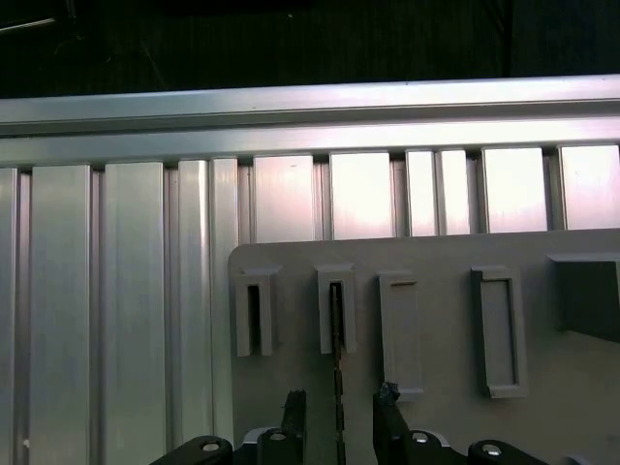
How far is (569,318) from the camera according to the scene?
0.178 m

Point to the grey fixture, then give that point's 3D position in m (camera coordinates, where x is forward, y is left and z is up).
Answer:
[442,254], at (0.187, -0.065, -0.008)

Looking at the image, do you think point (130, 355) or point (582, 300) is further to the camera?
point (130, 355)

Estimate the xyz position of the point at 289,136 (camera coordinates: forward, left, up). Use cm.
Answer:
(19.7, 1.0, 5.2)

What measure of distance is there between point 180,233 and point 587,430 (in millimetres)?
222

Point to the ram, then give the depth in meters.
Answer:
[337, 372], 0.171 meters

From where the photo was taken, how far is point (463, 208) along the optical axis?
0.195 metres

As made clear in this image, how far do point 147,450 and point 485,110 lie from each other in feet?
0.801

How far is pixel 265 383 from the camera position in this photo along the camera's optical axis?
186 millimetres

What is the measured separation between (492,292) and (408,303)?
4.0 cm

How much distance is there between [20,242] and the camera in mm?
197

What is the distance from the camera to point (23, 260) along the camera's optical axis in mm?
196

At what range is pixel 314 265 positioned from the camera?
0.188m

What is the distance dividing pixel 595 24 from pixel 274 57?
85.4 centimetres

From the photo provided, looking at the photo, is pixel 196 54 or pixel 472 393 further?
pixel 196 54

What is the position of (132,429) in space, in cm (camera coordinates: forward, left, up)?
(19.1, 8.9, -9.7)

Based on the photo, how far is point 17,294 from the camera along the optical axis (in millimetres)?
195

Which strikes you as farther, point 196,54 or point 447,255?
point 196,54

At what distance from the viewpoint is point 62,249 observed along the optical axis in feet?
0.642
